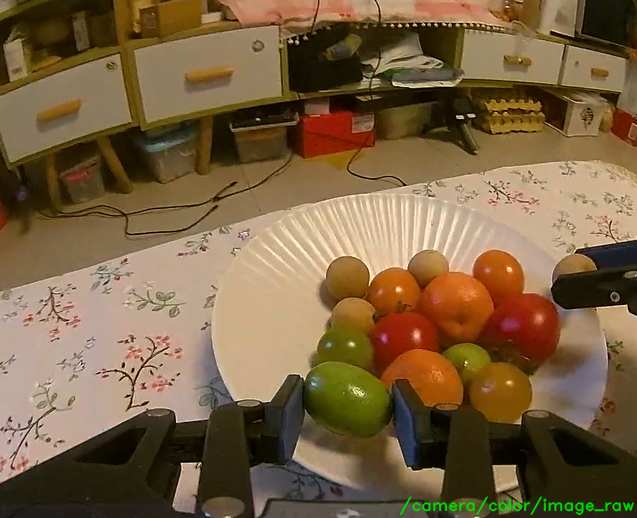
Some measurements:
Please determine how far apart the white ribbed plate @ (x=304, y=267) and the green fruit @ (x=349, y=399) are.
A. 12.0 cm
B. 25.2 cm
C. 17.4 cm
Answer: A.
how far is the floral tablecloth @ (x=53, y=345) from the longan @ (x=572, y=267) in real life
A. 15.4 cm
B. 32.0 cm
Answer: B.
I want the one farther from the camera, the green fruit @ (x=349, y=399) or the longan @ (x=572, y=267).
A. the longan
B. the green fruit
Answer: A.
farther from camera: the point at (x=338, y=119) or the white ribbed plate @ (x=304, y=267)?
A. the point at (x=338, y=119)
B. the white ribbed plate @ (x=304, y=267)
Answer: A.
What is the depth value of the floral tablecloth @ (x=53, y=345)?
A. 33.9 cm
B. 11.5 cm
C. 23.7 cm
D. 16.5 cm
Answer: C.
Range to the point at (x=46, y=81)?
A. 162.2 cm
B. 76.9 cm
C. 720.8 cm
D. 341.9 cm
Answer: B.
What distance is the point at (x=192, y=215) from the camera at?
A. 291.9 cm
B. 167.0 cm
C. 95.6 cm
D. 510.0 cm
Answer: C.
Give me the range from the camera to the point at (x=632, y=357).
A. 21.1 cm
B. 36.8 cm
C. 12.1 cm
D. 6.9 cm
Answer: A.
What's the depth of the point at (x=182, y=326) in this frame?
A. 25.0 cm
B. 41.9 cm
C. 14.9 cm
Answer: A.
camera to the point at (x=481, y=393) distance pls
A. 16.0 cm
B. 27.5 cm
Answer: A.
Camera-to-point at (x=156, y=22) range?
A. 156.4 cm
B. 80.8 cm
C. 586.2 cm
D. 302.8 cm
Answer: B.
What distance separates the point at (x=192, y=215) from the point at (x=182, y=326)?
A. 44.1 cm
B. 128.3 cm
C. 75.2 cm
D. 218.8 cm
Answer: C.
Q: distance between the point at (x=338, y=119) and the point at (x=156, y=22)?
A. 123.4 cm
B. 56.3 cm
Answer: B.
